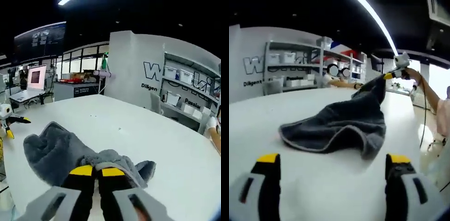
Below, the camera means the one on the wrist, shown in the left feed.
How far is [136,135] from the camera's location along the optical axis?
513mm

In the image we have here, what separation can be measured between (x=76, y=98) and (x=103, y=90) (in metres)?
2.102

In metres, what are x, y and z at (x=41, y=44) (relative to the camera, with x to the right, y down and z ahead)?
(-0.540, -0.578, 0.505)

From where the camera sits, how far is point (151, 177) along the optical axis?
0.260 metres

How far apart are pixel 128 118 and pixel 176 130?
421 millimetres

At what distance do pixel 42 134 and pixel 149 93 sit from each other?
8.424 ft

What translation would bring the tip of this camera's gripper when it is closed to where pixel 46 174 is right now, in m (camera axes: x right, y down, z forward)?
(-0.184, 0.130, 0.073)

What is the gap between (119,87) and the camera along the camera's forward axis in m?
2.789

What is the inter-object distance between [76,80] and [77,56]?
9.078 ft

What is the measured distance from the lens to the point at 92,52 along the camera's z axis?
3.584 meters

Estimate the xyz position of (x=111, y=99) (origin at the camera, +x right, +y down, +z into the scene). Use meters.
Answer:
(0.021, -0.139, 1.187)

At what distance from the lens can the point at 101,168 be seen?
97mm

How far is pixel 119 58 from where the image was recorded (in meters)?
2.534

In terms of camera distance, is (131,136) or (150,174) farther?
(131,136)

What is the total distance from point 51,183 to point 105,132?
358 mm

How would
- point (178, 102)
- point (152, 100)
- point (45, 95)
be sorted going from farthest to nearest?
point (45, 95), point (178, 102), point (152, 100)

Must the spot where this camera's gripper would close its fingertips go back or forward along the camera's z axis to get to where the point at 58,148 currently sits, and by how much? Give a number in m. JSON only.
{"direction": "forward", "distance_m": 0.176}

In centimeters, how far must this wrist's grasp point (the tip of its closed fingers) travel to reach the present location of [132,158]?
27.9

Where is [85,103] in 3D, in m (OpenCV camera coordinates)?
(-0.237, -0.069, 0.894)

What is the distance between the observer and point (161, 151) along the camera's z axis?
0.401 m

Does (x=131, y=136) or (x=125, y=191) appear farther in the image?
(x=131, y=136)

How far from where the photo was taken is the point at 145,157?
35.9cm

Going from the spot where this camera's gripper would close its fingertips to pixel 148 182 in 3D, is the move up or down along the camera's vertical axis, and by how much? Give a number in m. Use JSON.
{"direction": "down", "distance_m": 0.172}

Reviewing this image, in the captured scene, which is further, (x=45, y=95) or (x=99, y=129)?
(x=45, y=95)

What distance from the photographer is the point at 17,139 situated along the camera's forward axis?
0.286 meters

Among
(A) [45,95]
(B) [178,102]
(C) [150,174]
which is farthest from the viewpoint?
(A) [45,95]

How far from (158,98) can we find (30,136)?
1.397 m
